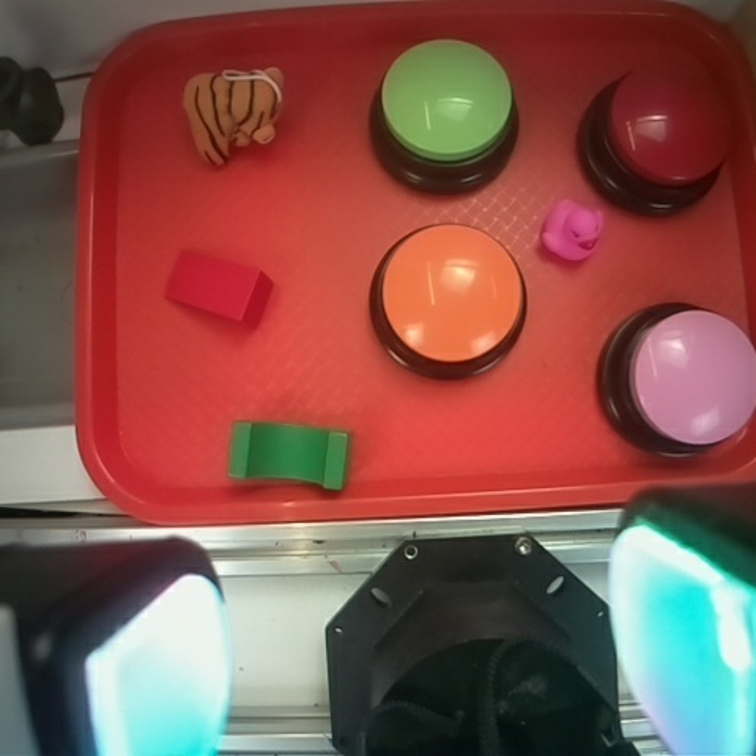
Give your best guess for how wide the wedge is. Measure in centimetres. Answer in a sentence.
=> Side to side, the width of the wedge is about 3.2 centimeters.
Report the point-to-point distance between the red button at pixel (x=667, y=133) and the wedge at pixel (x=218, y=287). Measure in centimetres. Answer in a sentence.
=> The segment joining the red button and the wedge has a length of 26.3 centimeters.
